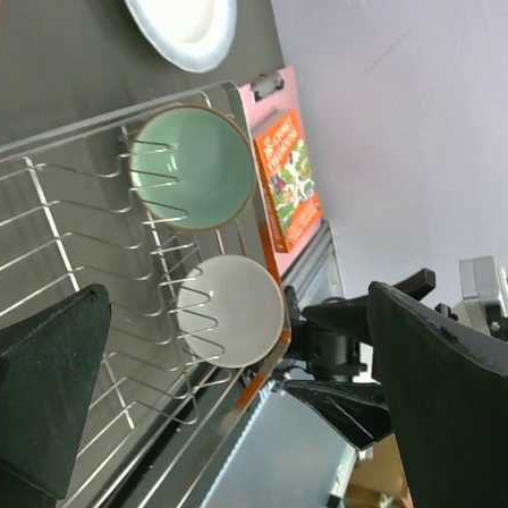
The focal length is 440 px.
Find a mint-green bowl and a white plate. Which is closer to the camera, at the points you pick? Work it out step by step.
Mint-green bowl: pixel (191, 159), depth ~ 41.4 cm
White plate: pixel (231, 289), depth ~ 46.1 cm
Compare the depths: 41.4 < 46.1
Answer: mint-green bowl
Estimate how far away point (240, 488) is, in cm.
64.0
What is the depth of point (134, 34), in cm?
46.2
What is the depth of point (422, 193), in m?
0.79
